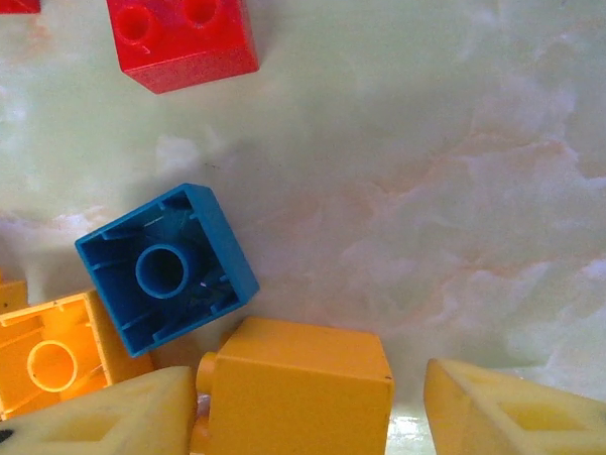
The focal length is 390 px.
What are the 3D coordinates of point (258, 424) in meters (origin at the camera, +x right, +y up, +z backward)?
(-0.009, -0.042, -0.083)

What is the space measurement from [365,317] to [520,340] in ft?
0.144

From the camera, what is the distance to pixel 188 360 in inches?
4.61

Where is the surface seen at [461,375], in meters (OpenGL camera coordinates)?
(0.032, -0.030, -0.080)

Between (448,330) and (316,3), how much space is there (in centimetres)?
9.9

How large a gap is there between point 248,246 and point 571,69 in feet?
0.330

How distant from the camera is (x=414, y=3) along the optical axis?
10.7 cm

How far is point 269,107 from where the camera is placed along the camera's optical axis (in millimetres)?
111

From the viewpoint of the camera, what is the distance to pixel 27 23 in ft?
0.380

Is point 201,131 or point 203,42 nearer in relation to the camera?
point 203,42

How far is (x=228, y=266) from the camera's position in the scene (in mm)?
91

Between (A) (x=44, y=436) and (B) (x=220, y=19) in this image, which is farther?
(B) (x=220, y=19)

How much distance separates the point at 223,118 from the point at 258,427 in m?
0.081

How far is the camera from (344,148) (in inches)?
4.35

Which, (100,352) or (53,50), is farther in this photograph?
(53,50)

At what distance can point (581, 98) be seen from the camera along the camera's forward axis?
105 mm

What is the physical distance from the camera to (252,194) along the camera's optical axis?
4.45 inches
